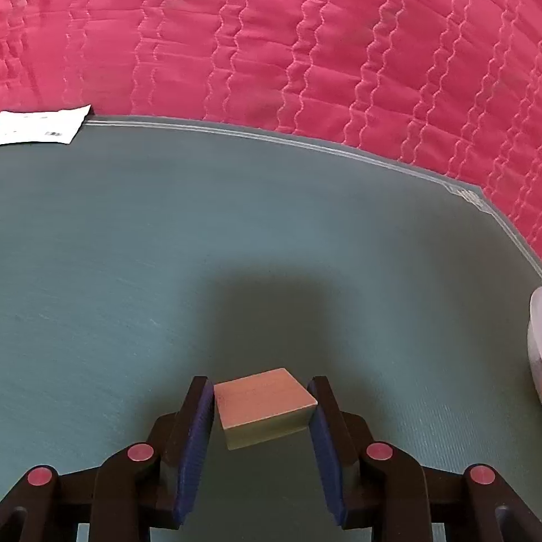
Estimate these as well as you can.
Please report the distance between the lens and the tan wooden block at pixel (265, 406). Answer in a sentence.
That's 11.2 centimetres.

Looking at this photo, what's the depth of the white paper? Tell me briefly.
Looks like 33.3 centimetres.

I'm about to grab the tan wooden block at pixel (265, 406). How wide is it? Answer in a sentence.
I'd put it at 3.1 centimetres.

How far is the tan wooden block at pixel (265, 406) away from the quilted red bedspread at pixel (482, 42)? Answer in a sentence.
It comes to 57.8 centimetres.

